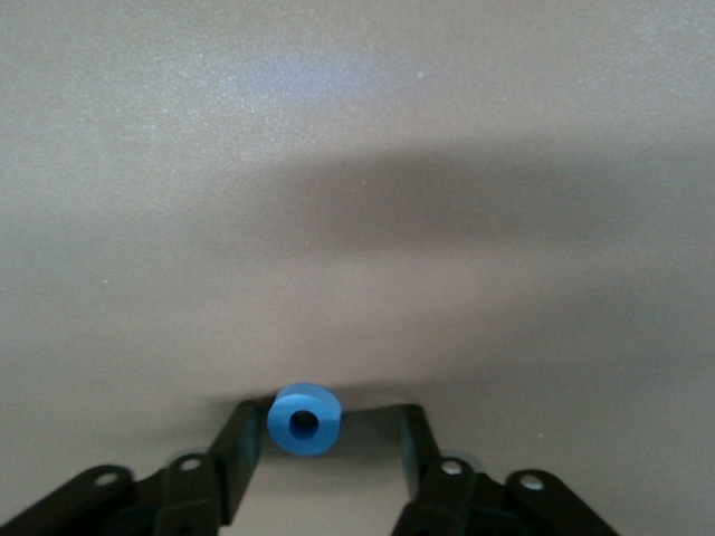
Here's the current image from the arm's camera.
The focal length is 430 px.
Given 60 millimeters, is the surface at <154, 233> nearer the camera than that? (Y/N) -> N
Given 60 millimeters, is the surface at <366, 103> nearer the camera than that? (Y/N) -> N
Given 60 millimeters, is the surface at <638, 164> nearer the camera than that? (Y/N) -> N
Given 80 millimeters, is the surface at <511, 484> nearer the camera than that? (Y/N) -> N
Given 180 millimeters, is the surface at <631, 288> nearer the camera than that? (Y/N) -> Y
